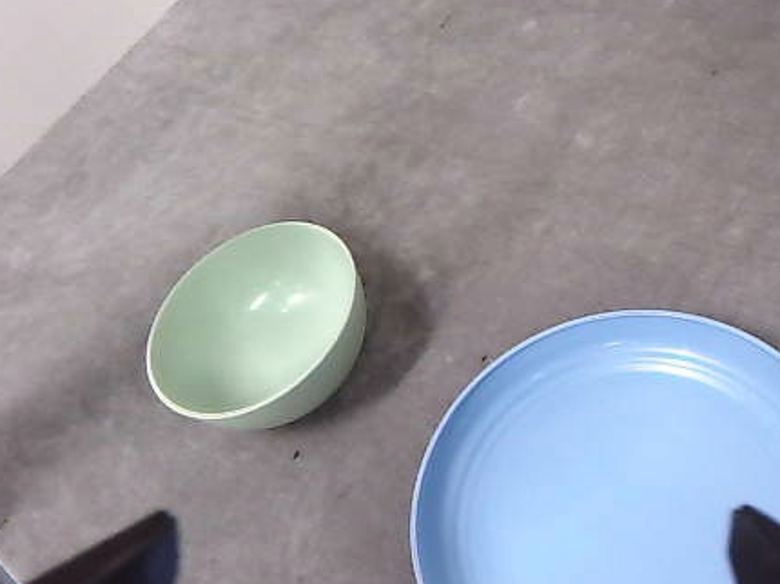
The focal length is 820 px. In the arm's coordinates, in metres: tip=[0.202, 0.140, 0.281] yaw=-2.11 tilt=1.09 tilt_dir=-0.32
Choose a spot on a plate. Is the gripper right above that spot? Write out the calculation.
Plate: at (641, 523)
Going straight down, the gripper lands: below the image
Offset right in the image ~ -0.007 m
Offset up in the image ~ 0.117 m
Image right, in the arm's axes = (cos(yaw), sin(yaw)) = (cos(-2.11), sin(-2.11)) = (-0.513, -0.858)
Image up, in the arm's axes = (-sin(yaw), cos(yaw)) = (0.858, -0.513)
Move = offset right * image right + offset up * image up = -0.007 * (-0.513, -0.858) + 0.117 * (0.858, -0.513) = (0.104, -0.054) m
Target = tip + move = (0.202, 0.140) + (0.104, -0.054) = (0.306, 0.086) m
Length of the move = sqrt(0.104**2 + (-0.054)**2) = 0.117 m
Lined up (within 0.02 m)? 0.117 >= 0.02, so no
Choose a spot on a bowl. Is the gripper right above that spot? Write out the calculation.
Bowl: at (260, 321)
Going straight down, the gripper lands: below the image
Offset right in the image ~ -0.232 m
Offset up in the image ~ 0.294 m
Image right, in the arm's axes = (cos(yaw), sin(yaw)) = (cos(-2.11), sin(-2.11)) = (-0.513, -0.858)
Image up, in the arm's axes = (-sin(yaw), cos(yaw)) = (0.858, -0.513)
Move = offset right * image right + offset up * image up = -0.232 * (-0.513, -0.858) + 0.294 * (0.858, -0.513) = (0.371, 0.048) m
Target = tip + move = (0.202, 0.140) + (0.371, 0.048) = (0.573, 0.188) m
Length of the move = sqrt(0.371**2 + 0.048**2) = 0.374 m
Lined up (within 0.02 m)? 0.374 >= 0.02, so no
